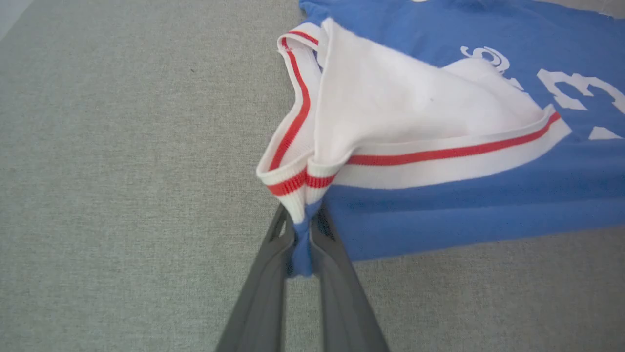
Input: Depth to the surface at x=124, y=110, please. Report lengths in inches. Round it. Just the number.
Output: 7
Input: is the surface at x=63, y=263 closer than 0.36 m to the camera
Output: Yes
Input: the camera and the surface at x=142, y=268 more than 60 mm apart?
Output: Yes
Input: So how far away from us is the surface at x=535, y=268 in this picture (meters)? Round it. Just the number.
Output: 0.15
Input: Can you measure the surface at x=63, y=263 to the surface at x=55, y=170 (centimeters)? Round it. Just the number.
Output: 7
